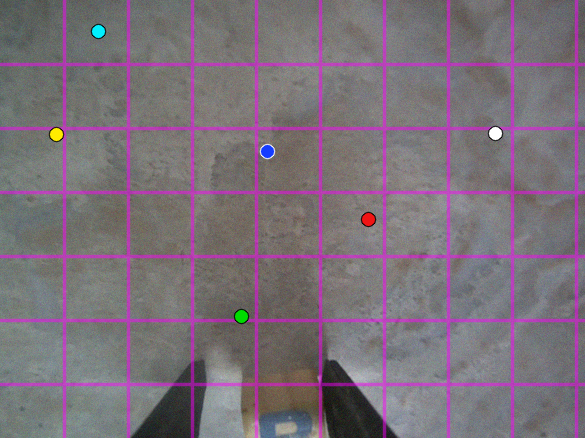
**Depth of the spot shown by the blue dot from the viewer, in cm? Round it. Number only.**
8

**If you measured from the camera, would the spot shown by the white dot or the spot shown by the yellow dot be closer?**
spot shown by the yellow dot

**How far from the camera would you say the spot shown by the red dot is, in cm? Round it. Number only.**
9

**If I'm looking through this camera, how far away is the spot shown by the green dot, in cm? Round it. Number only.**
9

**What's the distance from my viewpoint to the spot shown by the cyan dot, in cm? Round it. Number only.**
7

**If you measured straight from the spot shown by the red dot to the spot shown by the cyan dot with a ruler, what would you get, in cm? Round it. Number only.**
10

